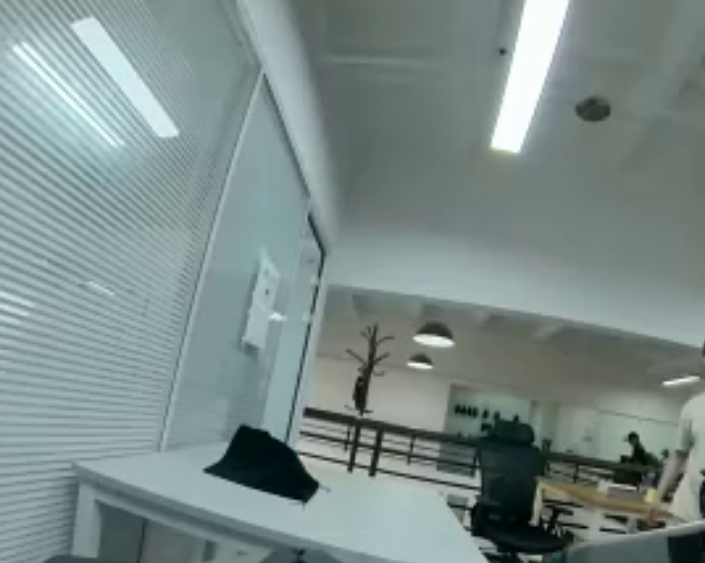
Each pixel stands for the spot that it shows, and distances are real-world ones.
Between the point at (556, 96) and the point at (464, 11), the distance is 1.00 m.
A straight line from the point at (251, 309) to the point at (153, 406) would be 0.84 m long.
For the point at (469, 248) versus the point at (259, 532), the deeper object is the point at (469, 248).
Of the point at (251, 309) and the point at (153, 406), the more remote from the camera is the point at (251, 309).
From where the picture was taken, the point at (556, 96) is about 2.86 m away.
